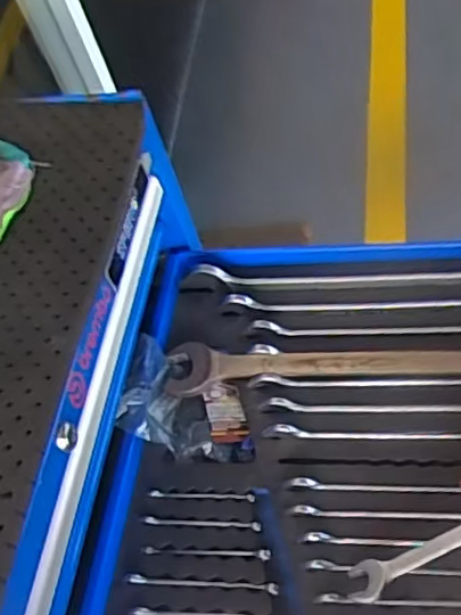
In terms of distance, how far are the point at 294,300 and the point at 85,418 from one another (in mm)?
267

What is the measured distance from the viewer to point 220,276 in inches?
29.01

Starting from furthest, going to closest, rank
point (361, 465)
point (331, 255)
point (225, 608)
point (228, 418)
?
point (331, 255), point (228, 418), point (361, 465), point (225, 608)

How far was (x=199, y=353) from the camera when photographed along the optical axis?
0.697 metres

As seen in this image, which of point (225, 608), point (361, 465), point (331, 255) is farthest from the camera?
point (331, 255)

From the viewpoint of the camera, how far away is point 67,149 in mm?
673

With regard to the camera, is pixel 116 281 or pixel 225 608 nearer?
pixel 225 608

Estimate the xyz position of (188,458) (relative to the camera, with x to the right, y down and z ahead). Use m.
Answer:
(-0.039, 0.139, 0.628)

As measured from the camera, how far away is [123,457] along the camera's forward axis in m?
0.645

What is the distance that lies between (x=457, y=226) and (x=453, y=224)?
1.1cm

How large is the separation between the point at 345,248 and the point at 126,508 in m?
0.338

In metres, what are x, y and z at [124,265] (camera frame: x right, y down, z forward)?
(-0.086, -0.029, 0.622)

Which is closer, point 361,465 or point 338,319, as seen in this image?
point 361,465

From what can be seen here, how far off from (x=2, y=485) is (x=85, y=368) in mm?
116

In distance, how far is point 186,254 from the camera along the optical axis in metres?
0.781

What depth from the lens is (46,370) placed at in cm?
51.0

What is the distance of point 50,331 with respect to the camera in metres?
0.536

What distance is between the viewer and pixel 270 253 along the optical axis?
2.448 feet

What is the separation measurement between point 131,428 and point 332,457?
0.187 metres

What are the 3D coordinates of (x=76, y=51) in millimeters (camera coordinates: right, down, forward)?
(-355, -585, 1940)

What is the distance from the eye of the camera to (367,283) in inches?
27.75

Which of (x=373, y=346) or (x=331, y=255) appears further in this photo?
(x=331, y=255)

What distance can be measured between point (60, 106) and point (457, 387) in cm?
43.8
